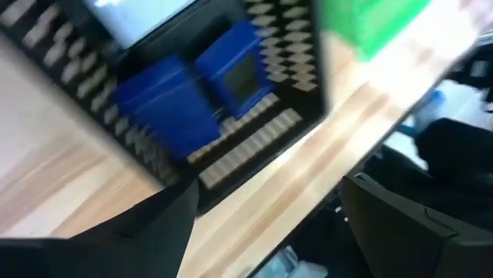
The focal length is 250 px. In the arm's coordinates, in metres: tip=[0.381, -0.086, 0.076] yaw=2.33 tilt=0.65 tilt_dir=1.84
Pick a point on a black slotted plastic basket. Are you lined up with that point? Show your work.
Black slotted plastic basket: pixel (267, 134)
Where the gripper would land, going straight down: (209, 123)
Gap right in the image ≈ 0.031 m
Gap up in the image ≈ -0.010 m
Image right, in the arm's axes = (cos(yaw), sin(yaw)) = (cos(2.33), sin(2.33)) = (-0.688, 0.725)
Image up, in the arm's axes = (-sin(yaw), cos(yaw)) = (-0.725, -0.688)
Move = gap right × image right + gap up × image up = 0.031 × (-0.688, 0.725) + (-0.010) × (-0.725, -0.688) = (-0.014, 0.029) m
Target = tip + move = (0.381, -0.086) + (-0.014, 0.029) = (0.367, -0.057) m
Distance to move = √((-0.014)² + 0.029²) = 0.032 m
Lined up (within 0.02 m)? 0.032 ≥ 0.02, so no
